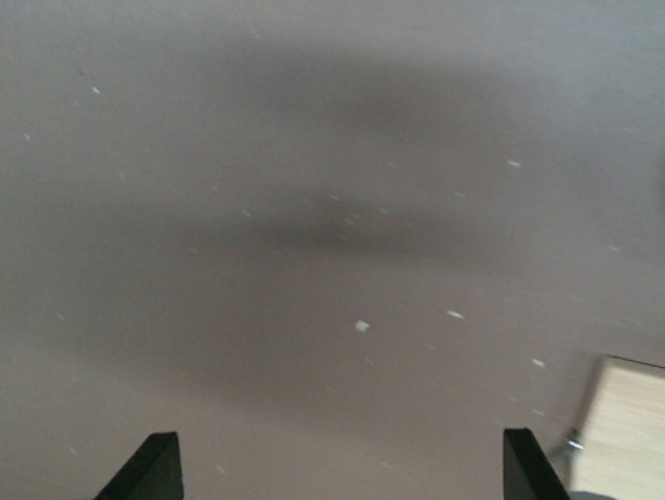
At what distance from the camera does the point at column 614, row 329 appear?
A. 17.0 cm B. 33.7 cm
B.
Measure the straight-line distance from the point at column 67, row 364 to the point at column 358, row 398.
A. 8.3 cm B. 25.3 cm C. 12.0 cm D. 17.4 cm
B.
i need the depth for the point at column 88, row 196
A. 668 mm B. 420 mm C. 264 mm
B.
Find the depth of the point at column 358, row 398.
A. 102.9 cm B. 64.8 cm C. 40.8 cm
C.
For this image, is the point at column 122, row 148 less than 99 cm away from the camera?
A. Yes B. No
A.
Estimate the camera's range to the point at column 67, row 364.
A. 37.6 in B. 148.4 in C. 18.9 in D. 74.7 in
C.
